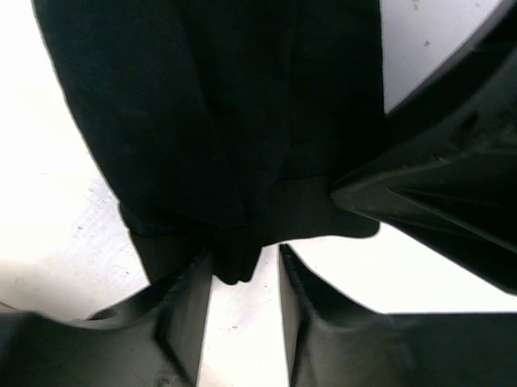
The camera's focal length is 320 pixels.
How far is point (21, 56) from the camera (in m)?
0.110
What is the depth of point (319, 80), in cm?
12.4
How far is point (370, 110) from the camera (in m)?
0.134
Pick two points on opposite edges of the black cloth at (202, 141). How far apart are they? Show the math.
Real size: about 12.1 cm
Endpoints: (86, 141), (383, 141)
Size in pixels = 383 - 86 = 297 px
